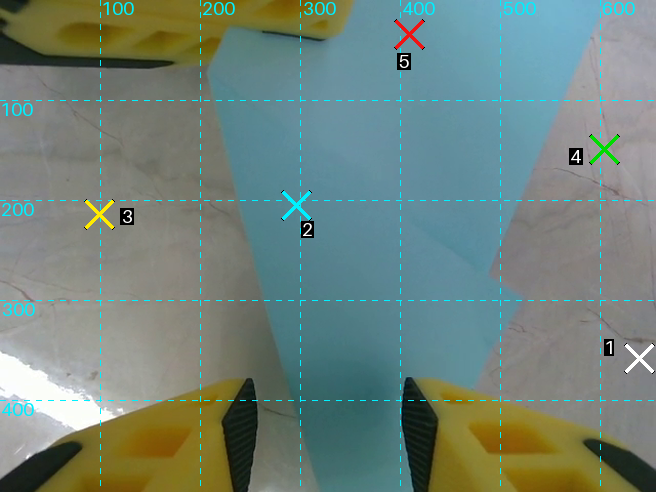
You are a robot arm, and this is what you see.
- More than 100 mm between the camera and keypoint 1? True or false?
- True.
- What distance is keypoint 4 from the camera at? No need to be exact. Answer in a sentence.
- The depth is 147 mm.
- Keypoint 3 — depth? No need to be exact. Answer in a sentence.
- It's about 115 mm away.
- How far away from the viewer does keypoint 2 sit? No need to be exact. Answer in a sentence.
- That's 124 mm.
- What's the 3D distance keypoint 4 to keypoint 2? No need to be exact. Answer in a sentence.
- I'd say 116 mm.
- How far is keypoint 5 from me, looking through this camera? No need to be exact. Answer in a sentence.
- It's roughly 130 mm from the lens.
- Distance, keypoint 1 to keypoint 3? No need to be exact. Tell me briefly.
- About 187 mm.
